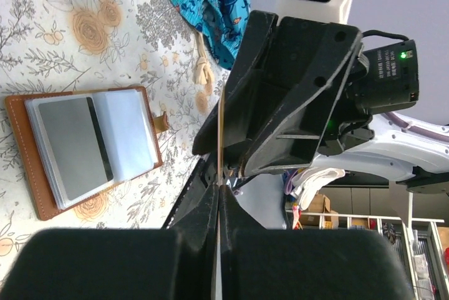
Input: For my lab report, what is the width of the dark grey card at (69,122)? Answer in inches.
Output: 1.9 inches
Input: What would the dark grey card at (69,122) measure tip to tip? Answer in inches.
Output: 3.3 inches
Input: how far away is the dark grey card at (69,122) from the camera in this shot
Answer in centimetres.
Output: 23.7 centimetres
